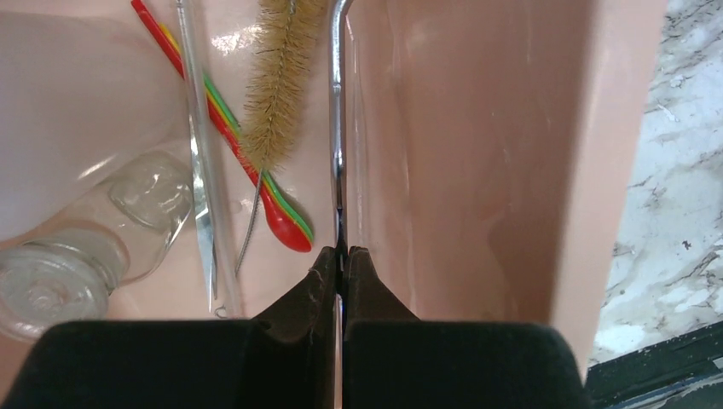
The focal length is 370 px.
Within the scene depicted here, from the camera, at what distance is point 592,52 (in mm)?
57

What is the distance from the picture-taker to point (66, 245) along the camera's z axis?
0.119 meters

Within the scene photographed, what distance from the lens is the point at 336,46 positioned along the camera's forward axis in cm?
17.7

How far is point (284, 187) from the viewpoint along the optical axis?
0.666 ft

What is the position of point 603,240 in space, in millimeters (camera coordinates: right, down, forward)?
(43, 6, 66)

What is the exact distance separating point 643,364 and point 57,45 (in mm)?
445

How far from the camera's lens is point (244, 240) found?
21.5 cm

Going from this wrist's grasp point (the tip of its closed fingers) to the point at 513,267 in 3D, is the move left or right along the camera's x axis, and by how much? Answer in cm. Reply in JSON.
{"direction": "right", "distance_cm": 4.3}

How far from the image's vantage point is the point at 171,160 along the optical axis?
0.628 feet

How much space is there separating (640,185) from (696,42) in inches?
3.27

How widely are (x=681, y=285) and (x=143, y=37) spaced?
0.383 m

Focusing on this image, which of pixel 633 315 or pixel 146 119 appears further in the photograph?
pixel 633 315

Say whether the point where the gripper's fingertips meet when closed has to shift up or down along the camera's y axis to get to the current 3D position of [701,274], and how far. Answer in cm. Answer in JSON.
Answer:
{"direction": "down", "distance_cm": 3.0}

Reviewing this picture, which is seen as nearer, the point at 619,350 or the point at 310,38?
the point at 310,38

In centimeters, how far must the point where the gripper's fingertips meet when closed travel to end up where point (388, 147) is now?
7.4

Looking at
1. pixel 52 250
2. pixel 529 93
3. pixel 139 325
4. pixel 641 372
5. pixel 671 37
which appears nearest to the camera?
pixel 139 325

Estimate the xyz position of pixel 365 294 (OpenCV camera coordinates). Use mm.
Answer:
(0, 22, 94)

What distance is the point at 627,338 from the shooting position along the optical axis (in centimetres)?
29.3

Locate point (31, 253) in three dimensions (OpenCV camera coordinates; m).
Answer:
(-0.102, 0.014, 0.111)

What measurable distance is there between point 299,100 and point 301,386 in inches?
6.06

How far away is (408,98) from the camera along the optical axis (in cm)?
18.2

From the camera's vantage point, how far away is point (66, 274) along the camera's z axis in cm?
11.5

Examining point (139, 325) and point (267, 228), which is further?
point (267, 228)

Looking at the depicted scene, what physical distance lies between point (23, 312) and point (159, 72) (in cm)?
11.3

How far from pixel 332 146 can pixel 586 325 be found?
14.7 centimetres

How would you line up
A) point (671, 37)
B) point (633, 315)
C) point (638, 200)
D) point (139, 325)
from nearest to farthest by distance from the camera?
1. point (139, 325)
2. point (671, 37)
3. point (638, 200)
4. point (633, 315)

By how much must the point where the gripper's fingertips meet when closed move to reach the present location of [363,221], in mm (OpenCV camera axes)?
(6, -11, 66)
